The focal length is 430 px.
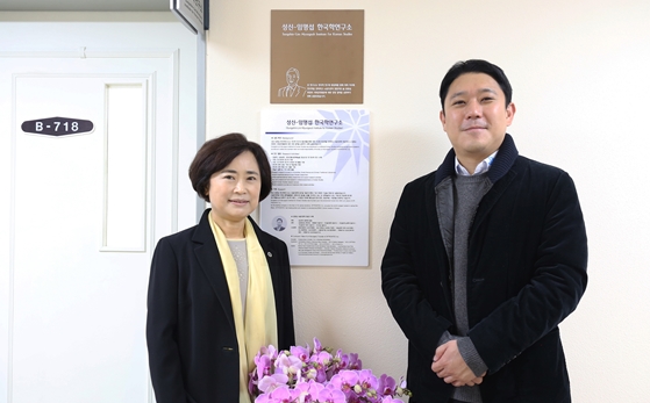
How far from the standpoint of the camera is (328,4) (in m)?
1.66

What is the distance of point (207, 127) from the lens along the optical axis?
167cm

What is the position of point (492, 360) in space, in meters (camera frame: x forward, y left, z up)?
(1.12, -0.44, -0.42)

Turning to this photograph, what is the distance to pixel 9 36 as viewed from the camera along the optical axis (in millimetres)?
1890

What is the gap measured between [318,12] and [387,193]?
74cm

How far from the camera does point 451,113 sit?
1.31m

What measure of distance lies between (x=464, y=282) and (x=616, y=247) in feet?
2.60

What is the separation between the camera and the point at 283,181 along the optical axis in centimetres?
166

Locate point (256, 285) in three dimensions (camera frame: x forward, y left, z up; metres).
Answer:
(1.37, 0.22, -0.27)

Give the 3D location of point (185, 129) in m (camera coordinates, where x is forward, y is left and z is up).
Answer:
(1.85, 0.59, 0.31)

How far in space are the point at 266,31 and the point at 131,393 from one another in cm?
160

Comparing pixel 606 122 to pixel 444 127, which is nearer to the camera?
pixel 444 127

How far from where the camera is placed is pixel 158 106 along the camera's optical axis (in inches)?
73.2

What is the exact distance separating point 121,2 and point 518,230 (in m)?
1.73

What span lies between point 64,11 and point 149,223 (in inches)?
38.4

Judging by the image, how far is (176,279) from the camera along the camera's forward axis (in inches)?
52.0

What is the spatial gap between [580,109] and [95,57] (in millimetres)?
1974

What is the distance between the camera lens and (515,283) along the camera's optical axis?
1222 mm

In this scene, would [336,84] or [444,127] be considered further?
[336,84]

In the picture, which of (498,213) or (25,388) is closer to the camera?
(498,213)

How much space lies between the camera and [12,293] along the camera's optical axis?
1870 mm
